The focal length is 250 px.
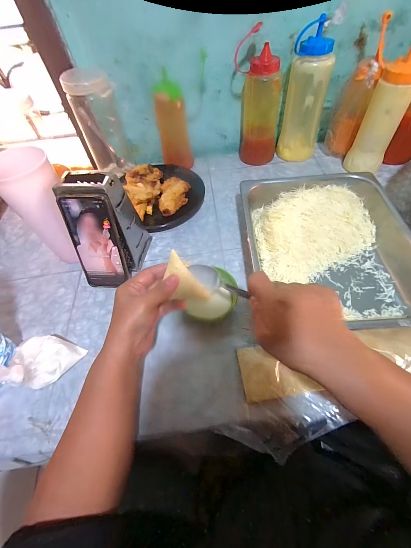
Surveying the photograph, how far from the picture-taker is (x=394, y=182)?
56.0 centimetres

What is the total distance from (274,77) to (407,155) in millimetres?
359

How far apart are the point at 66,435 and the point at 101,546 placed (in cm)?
10.6

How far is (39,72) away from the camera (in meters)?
0.574

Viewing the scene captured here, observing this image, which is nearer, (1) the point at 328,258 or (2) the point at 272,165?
(1) the point at 328,258

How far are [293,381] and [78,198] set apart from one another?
1.281 feet

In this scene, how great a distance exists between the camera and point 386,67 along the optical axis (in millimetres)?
455

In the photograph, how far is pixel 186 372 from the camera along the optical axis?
351 millimetres

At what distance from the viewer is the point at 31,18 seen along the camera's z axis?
45.2 cm

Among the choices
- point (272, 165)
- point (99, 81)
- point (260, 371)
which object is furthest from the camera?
point (272, 165)

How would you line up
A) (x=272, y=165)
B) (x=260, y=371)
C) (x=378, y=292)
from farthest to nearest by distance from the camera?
(x=272, y=165) > (x=378, y=292) > (x=260, y=371)

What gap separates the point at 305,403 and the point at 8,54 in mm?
840

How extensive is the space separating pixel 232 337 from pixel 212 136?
52.3cm

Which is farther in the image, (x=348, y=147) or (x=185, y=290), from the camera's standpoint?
(x=348, y=147)

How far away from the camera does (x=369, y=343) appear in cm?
33.2

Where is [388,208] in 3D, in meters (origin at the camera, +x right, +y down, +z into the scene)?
(0.317, -0.114, 0.435)

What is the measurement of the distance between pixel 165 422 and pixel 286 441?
15.1 cm

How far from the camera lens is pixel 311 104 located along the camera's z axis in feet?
1.757

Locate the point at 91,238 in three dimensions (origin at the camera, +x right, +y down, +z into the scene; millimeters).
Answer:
(-179, -56, 395)

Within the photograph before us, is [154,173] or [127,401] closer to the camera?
[127,401]

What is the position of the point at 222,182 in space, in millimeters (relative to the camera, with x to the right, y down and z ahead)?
(40, -219, 603)

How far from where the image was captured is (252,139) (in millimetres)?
593

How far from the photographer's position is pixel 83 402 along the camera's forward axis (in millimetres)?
286
